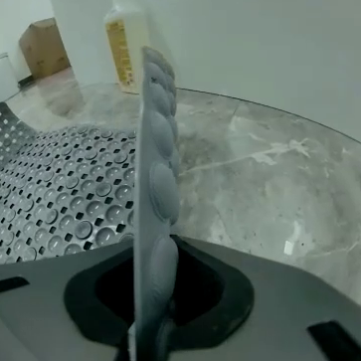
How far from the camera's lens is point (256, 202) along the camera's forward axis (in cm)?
16.7

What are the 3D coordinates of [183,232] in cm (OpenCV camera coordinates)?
(0.4, 5.3, 15.3)

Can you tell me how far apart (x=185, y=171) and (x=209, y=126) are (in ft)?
0.364

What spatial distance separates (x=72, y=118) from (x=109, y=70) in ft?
0.827

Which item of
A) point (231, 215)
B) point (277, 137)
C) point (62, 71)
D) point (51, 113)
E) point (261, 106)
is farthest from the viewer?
point (62, 71)

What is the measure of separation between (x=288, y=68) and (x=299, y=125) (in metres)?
0.115

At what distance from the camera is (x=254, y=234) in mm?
147

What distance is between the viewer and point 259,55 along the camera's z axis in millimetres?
225

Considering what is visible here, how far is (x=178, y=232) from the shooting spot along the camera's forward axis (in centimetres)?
15.3

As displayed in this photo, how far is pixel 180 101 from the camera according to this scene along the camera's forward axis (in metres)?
0.318

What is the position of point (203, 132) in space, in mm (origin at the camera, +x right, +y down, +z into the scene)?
(40, -80, 246)

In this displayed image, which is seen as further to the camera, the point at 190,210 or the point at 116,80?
the point at 116,80

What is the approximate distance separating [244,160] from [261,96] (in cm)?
20.3

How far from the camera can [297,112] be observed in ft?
0.894

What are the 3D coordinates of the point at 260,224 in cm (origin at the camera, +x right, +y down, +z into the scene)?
(8.6, 4.8, 15.2)

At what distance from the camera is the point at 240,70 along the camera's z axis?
264 mm

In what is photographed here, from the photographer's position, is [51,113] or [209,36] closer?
[209,36]

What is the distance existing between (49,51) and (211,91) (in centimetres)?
196.3

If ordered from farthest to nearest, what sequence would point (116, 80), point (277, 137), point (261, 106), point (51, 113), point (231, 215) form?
point (116, 80) → point (51, 113) → point (261, 106) → point (277, 137) → point (231, 215)

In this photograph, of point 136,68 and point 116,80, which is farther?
point 116,80

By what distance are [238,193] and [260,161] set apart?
0.221ft

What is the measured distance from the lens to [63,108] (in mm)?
370

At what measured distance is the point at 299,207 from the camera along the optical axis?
0.520 ft
